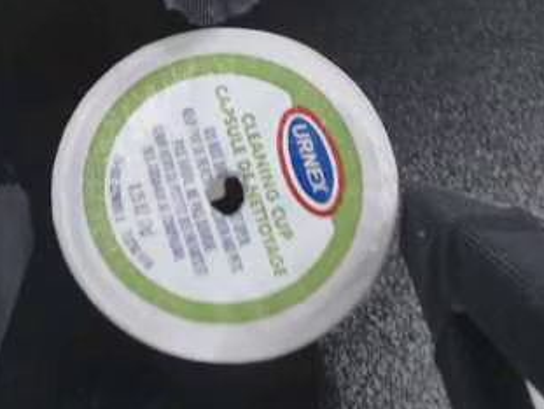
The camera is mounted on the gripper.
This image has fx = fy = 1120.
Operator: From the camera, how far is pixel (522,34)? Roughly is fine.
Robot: 20 centimeters
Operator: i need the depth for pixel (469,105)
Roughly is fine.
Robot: 20 centimeters
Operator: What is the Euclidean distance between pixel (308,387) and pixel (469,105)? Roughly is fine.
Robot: 6 centimeters
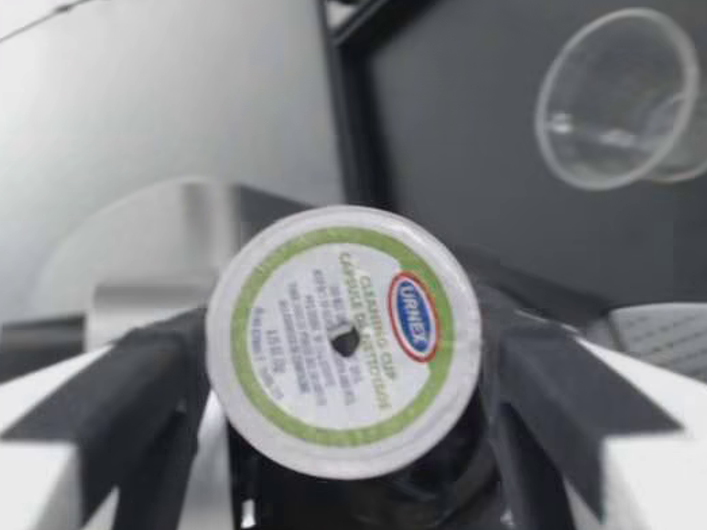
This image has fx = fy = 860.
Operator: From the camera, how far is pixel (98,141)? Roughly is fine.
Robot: 63 centimeters
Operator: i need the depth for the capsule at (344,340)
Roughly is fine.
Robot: 12 centimeters
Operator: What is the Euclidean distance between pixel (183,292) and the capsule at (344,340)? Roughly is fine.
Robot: 11 centimeters
